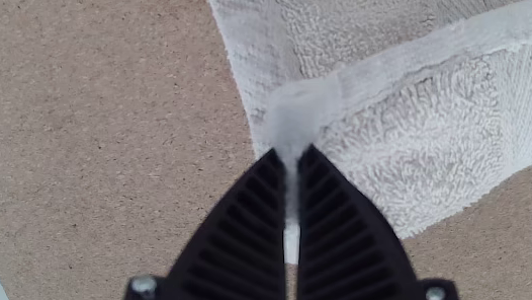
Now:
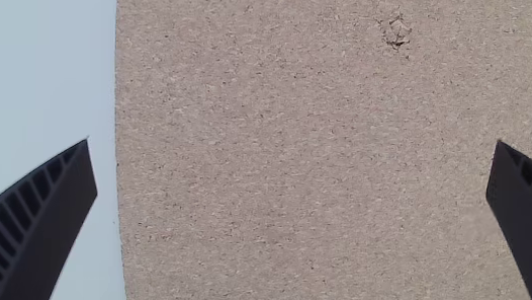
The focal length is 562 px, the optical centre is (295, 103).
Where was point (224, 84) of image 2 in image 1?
out of view
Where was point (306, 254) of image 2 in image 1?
[90, 134]
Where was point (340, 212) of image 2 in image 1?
[107, 82]
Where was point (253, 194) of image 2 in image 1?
[29, 84]
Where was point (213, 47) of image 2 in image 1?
out of view
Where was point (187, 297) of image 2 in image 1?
[10, 201]
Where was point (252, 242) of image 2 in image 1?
[41, 133]
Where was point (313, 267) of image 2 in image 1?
[100, 146]
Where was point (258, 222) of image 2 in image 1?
[40, 111]
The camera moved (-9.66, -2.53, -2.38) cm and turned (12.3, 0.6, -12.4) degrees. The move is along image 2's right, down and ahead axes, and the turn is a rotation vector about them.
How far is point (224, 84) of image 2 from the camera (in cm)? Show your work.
Match in image 1: out of view, so can't triangulate
Depth by eye ≈ 23.2 cm
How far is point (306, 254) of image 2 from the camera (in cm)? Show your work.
Match in image 1: (90, 134)
Lens distortion: too large to triangulate
Depth by eye ≈ 23.2 cm
